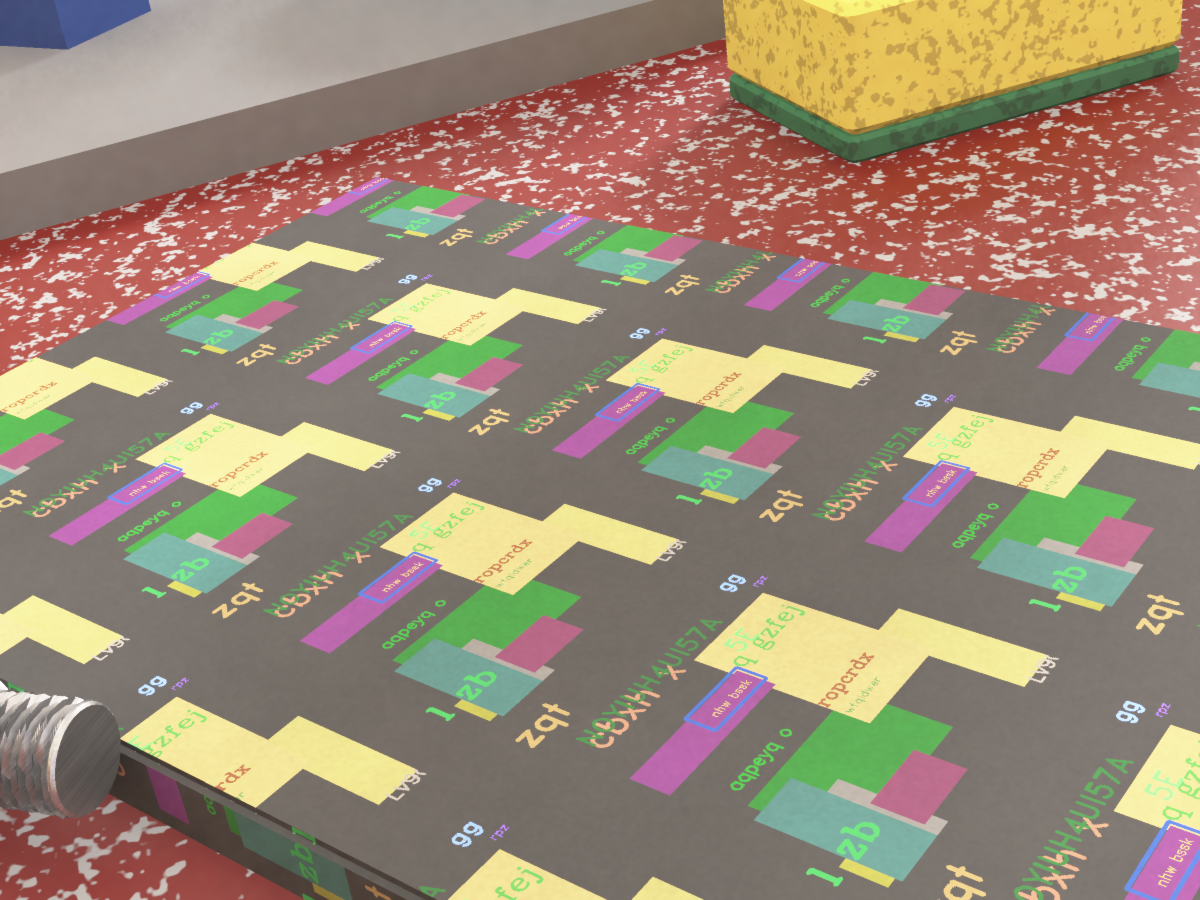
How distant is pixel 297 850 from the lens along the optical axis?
19.0 cm

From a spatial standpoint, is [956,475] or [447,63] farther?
[447,63]

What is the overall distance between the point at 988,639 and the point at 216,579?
104 millimetres

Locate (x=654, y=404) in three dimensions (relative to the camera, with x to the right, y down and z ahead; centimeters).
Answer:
(0.8, -0.7, 26.4)

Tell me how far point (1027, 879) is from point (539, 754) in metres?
0.056

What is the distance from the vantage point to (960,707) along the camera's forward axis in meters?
0.195

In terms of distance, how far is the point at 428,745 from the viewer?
199 mm

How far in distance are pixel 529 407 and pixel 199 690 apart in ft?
0.249

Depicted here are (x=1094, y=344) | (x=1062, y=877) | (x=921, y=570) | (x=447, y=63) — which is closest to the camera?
(x=1062, y=877)

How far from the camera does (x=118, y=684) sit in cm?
21.7

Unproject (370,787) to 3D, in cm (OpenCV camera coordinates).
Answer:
(-2.6, 3.8, 19.4)

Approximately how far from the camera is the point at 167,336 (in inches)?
12.02

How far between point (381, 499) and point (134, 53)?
247 mm

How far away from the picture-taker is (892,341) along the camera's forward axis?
0.894 ft

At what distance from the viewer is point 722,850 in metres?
0.179

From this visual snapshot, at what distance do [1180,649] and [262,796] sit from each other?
108 millimetres

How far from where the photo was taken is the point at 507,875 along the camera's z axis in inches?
7.08

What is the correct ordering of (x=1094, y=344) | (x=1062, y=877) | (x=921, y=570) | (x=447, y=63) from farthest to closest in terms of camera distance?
(x=447, y=63)
(x=1094, y=344)
(x=921, y=570)
(x=1062, y=877)

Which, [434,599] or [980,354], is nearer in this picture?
[434,599]

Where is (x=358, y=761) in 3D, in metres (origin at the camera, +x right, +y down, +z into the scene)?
(-0.028, 0.036, 0.198)

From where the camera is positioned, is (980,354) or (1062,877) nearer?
(1062,877)

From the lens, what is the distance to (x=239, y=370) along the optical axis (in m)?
0.290
